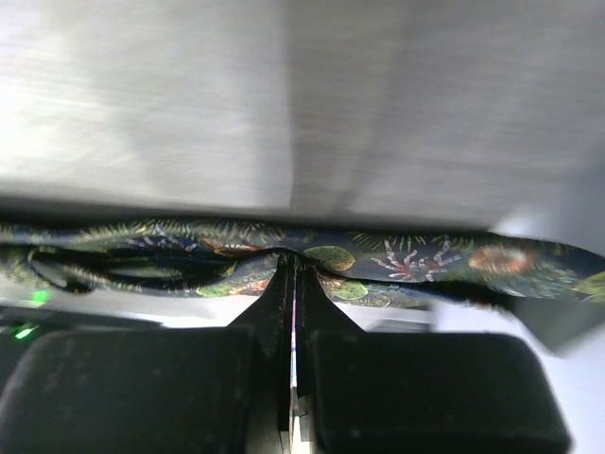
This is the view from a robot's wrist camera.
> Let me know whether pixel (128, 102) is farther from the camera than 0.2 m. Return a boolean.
False
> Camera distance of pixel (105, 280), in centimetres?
16.7
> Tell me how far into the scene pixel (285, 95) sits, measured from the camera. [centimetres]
7.2
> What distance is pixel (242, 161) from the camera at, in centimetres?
9.5
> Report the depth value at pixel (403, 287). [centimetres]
15.8
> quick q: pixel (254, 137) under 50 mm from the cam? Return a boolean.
False
